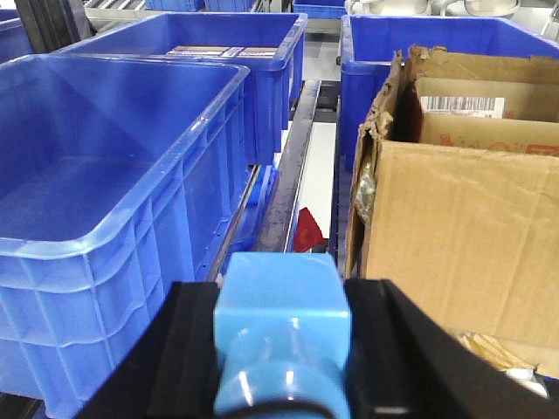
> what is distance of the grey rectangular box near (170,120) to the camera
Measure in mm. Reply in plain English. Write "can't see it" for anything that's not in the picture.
can't see it
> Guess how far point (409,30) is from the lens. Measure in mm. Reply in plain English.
1031 mm, roughly.
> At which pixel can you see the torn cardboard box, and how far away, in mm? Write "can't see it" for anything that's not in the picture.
(454,219), 320 mm
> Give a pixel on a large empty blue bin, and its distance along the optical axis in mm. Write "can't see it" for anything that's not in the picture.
(132,219), 272 mm
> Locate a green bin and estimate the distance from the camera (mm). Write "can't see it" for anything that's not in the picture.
can't see it
